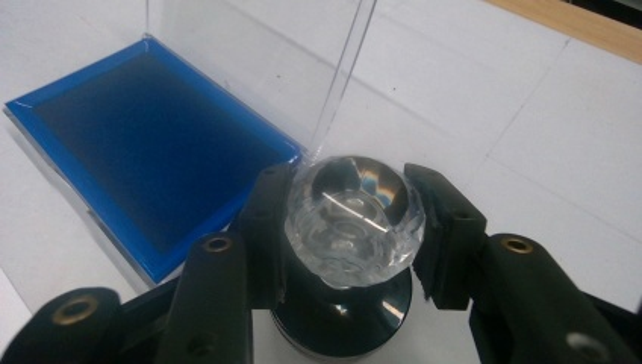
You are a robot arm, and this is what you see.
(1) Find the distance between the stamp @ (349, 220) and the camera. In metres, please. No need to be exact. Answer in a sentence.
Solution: From where the picture was taken, the stamp @ (349, 220) is about 0.08 metres away.
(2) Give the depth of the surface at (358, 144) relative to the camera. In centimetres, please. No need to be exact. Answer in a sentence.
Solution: Looking through the camera, the surface at (358, 144) is about 18 centimetres away.
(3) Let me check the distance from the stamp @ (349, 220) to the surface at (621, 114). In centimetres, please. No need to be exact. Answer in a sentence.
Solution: The distance from the stamp @ (349, 220) to the surface at (621, 114) is 22 centimetres.
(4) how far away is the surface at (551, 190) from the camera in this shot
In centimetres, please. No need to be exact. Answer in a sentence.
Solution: Seen from the camera, the surface at (551, 190) lies at a depth of 17 centimetres.
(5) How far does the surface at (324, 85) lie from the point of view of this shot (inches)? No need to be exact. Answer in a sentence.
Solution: In this image, the depth of the surface at (324, 85) is roughly 8 inches.
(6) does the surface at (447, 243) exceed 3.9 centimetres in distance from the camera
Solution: Yep.
